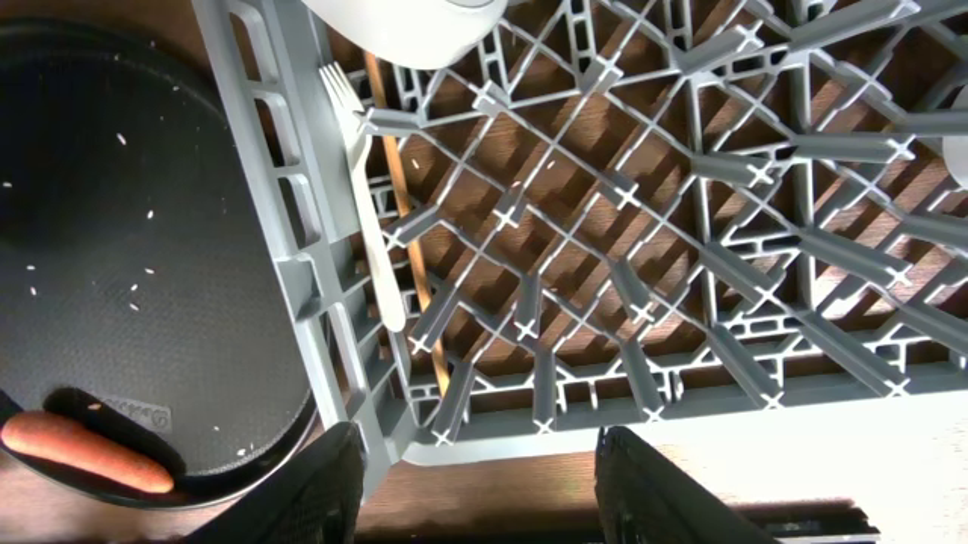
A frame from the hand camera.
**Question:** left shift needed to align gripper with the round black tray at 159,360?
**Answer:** yep

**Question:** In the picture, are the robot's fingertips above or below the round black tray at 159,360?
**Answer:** Below.

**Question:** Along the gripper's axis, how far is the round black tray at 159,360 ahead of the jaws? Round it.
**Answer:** Approximately 24 cm.

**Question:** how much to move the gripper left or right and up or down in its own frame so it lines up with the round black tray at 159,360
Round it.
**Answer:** Left: 25 cm / down: 15 cm.

